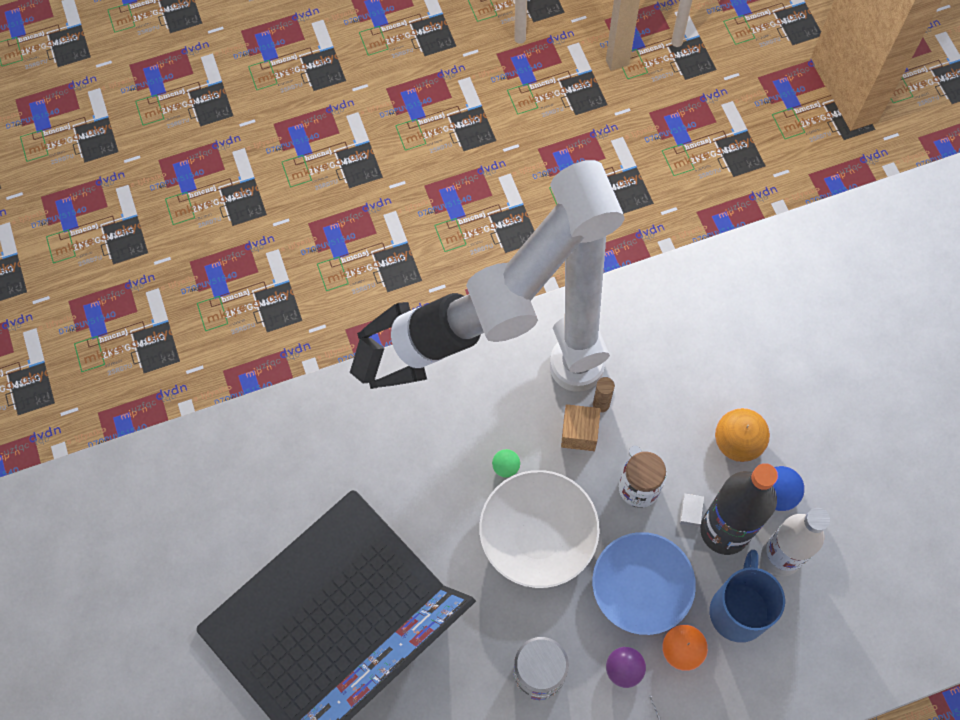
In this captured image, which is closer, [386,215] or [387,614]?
[387,614]

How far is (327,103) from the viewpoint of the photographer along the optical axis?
9.725ft

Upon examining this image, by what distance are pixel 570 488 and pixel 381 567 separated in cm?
30.3

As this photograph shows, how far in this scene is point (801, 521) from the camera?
1.66 m

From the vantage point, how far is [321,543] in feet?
6.07

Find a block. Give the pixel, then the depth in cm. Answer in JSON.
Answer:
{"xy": [366, 360], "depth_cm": 163.0}

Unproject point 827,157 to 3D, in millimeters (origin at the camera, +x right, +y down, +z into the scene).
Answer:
(808, -471, 2891)

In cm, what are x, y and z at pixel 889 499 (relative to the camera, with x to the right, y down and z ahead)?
(61.7, 21.0, 187.3)

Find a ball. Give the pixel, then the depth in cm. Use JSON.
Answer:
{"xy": [506, 463], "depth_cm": 185.9}

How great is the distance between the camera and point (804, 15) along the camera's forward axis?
9.956ft

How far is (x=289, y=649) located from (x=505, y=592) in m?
0.32

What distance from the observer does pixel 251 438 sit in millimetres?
1923

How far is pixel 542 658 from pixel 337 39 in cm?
184.2

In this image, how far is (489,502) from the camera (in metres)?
1.83

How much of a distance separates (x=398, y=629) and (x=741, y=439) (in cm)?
57.4

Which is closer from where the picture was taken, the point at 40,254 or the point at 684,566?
the point at 684,566

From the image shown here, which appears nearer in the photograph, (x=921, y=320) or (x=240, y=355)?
(x=921, y=320)

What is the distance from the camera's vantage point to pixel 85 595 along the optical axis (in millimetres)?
1839

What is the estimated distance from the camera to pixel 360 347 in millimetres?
1636
